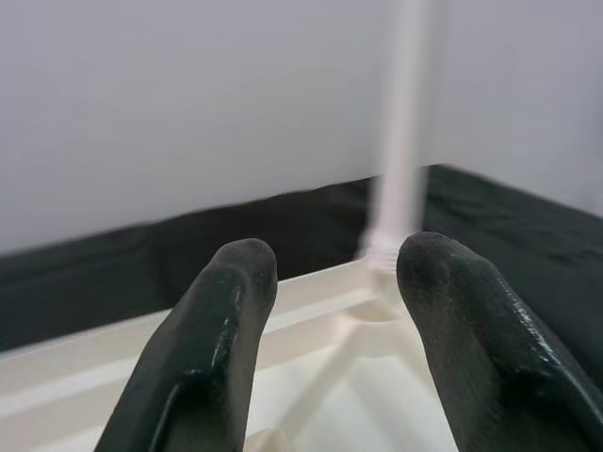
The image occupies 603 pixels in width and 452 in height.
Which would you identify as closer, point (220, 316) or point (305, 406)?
point (220, 316)

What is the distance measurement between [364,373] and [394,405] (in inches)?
1.18

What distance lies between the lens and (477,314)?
0.212ft

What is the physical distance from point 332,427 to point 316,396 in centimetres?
2.4

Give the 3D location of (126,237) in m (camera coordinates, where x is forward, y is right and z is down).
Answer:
(0.477, -0.220, 0.015)

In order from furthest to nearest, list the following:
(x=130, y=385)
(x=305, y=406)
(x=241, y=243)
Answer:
(x=305, y=406)
(x=241, y=243)
(x=130, y=385)

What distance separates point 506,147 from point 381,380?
0.735 m

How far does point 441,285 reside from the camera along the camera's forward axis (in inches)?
3.04

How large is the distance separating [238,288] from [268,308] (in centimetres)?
2.9

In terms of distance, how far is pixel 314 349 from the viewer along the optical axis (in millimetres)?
277

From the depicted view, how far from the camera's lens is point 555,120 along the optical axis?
2.786ft

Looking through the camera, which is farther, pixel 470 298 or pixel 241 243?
pixel 241 243

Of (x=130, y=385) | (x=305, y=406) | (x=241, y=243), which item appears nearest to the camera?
(x=130, y=385)

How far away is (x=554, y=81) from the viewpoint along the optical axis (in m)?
0.815

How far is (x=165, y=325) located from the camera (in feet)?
0.212

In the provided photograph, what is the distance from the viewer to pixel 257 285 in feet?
0.268

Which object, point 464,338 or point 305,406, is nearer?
point 464,338

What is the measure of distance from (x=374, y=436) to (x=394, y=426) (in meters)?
0.013

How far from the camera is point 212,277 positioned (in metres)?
0.072

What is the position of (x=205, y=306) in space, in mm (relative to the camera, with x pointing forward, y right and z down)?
(64, -16, 14)

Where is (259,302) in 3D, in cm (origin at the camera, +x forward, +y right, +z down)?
(8.3, -1.0, 1.7)

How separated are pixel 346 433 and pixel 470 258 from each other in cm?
17.9

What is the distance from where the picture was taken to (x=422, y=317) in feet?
0.288
